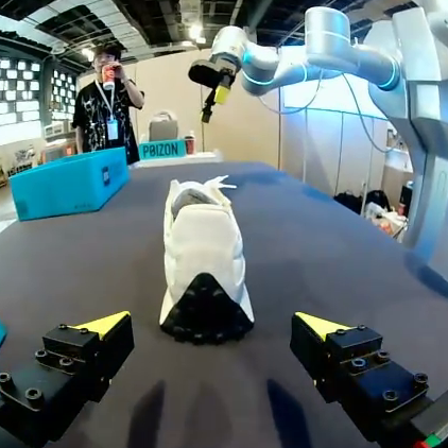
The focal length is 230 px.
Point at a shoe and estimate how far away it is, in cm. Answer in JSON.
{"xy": [207, 303], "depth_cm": 16.7}
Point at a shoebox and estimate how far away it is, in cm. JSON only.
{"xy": [74, 184], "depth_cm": 48.6}
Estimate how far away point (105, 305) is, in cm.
23.3
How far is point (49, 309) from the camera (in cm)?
21.4
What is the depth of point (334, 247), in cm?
33.6
